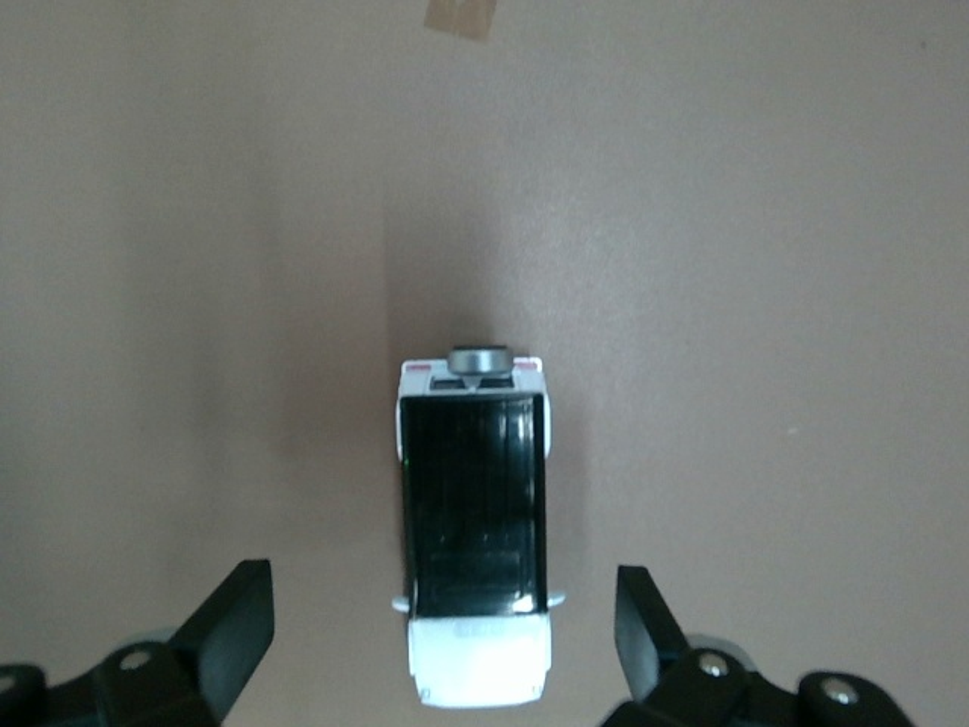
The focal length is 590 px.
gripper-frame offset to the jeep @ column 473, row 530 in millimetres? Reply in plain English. Looks like 6 mm to the right, 7 mm up and 17 mm forward.
